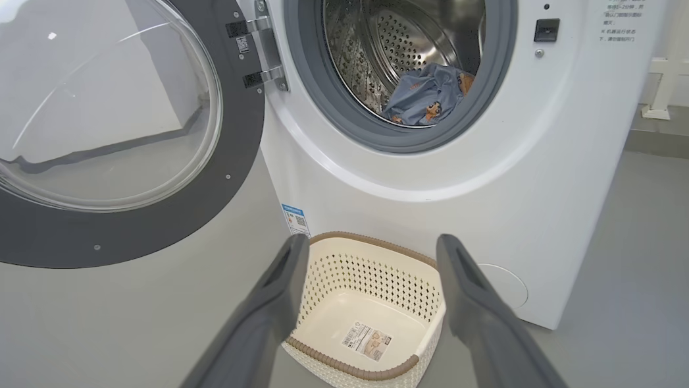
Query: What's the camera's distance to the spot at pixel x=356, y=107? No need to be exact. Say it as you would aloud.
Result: fifty-five centimetres
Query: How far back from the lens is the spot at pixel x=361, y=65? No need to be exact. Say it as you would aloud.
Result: seventy-one centimetres
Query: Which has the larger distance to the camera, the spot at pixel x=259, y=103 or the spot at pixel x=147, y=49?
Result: the spot at pixel x=259, y=103
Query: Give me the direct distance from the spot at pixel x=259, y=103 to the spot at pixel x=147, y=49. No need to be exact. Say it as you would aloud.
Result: seventeen centimetres
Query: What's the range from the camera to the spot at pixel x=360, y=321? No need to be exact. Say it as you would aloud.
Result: fifty-nine centimetres
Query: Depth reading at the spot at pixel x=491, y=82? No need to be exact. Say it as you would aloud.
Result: thirty-five centimetres
